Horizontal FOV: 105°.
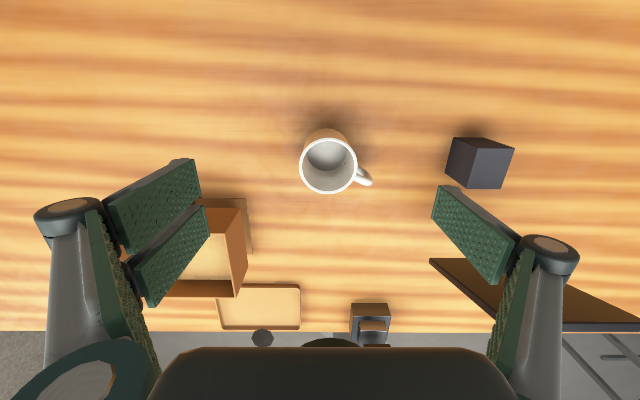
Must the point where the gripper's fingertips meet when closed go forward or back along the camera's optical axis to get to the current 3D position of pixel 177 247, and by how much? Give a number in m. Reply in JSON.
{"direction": "back", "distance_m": 0.032}

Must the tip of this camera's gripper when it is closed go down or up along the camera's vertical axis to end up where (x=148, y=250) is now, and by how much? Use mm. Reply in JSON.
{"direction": "down", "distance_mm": 26}

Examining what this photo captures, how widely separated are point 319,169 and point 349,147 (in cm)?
10.4

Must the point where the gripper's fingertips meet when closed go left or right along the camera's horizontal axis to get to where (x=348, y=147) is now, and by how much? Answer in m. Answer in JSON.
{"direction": "right", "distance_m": 0.036}

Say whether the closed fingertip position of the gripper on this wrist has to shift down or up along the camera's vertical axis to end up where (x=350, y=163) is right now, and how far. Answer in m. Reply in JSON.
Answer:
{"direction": "up", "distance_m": 0.052}

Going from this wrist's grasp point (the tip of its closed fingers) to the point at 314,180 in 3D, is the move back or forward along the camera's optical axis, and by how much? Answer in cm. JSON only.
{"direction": "forward", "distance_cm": 17.8}

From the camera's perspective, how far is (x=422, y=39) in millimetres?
332

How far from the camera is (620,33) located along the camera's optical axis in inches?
12.99

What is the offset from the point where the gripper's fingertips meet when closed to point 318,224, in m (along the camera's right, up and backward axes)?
(-0.002, -0.045, -0.279)

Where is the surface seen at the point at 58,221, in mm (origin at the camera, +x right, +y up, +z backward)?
(-95, -8, -90)

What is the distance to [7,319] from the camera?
55.8cm

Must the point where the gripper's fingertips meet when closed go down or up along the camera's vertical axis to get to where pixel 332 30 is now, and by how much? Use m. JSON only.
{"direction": "up", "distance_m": 0.225}

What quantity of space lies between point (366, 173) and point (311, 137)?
98mm

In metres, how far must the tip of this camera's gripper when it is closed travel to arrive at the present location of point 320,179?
0.195

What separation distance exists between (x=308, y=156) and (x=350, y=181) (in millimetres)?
100

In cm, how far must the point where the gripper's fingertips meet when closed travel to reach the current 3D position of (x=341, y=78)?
24.9

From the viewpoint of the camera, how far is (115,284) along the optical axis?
63 mm

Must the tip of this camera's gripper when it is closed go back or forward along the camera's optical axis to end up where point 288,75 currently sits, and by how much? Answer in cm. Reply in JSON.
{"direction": "forward", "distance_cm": 17.3}

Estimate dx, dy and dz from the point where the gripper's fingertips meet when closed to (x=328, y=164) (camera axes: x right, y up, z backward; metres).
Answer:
(0.014, 0.058, -0.224)

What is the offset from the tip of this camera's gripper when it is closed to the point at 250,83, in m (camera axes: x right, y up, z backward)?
(-0.099, 0.168, -0.177)
